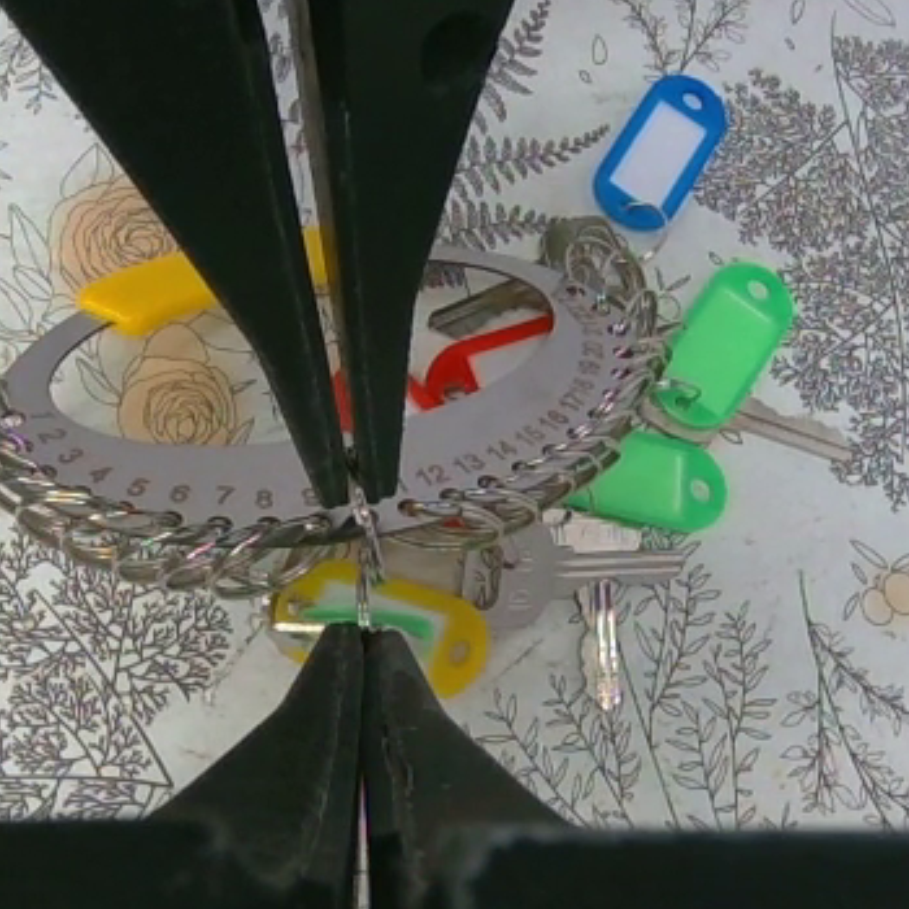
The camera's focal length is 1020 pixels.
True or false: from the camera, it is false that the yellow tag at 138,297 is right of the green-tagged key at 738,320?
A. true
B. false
A
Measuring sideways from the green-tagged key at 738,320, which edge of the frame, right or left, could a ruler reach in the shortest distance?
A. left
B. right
B
